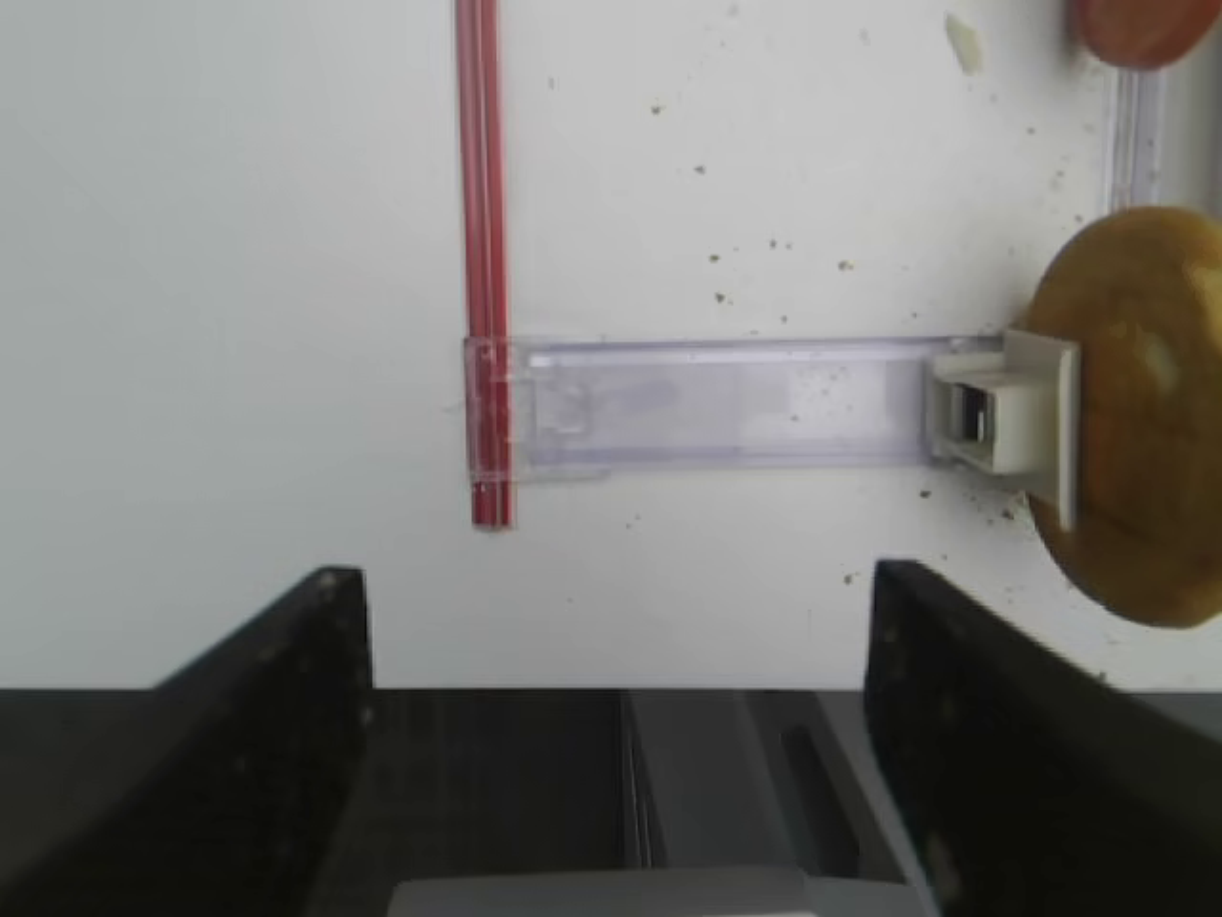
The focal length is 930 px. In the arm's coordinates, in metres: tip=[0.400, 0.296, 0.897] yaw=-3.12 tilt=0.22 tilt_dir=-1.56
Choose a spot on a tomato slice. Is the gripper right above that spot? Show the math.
Tomato slice: at (1131, 33)
Going straight down, the gripper lands at: (611, 440)
Offset right in the image ≈ 0.112 m
Offset up in the image ≈ 0.095 m
Image right, in the arm's axes = (cos(yaw), sin(yaw)) = (cos(-3.12), sin(-3.12)) = (-1.000, -0.022)
Image up, in the arm's axes = (-sin(yaw), cos(yaw)) = (0.022, -1.000)
Move = offset right × image right + offset up × image up = 0.112 × (-1.000, -0.022) + 0.095 × (0.022, -1.000) = (-0.110, -0.097) m
Target = tip + move = (0.400, 0.296) + (-0.110, -0.097) = (0.290, 0.199) m
Distance to move = √((-0.110)² + (-0.097)²) = 0.147 m
Lined up (within 0.02 m)? 0.147 ≥ 0.02, so no
